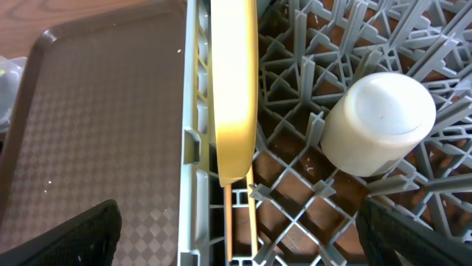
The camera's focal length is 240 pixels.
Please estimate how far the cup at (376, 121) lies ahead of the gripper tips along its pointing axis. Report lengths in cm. 8.1 centimetres
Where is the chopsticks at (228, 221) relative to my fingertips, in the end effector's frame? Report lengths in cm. left by 0.6 centimetres, then down by 12.1 centimetres, then forward by 12.0 centimetres
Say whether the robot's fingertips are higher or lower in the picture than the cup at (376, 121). lower
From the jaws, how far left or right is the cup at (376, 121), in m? right by 0.098 metres
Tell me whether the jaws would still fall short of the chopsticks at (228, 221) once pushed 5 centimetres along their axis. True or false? true
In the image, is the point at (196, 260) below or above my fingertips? below
